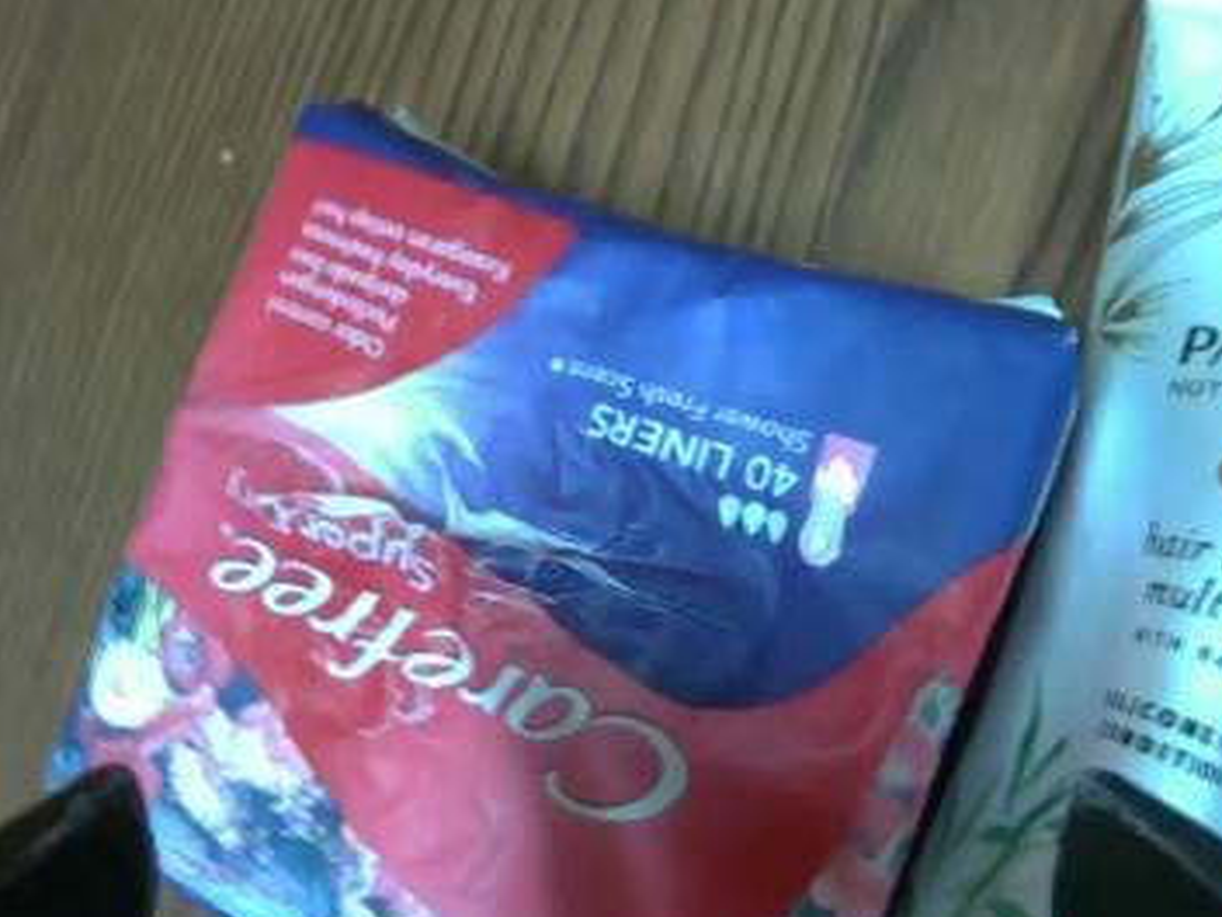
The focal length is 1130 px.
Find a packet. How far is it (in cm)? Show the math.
Pixel: (602, 481)
Opposite edges: (156, 476), (938, 753)
Size in pixels = sqrt((938 - 156)^2 + (753 - 476)^2) = 830 px
Actual size: about 11.8 cm
Distance from the camera = focal length * actual size / size in pixels = 1130 * 11.8 / 830 = 16.1 cm
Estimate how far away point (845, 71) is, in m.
0.20
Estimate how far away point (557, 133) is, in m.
0.22
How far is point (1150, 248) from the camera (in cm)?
15.9
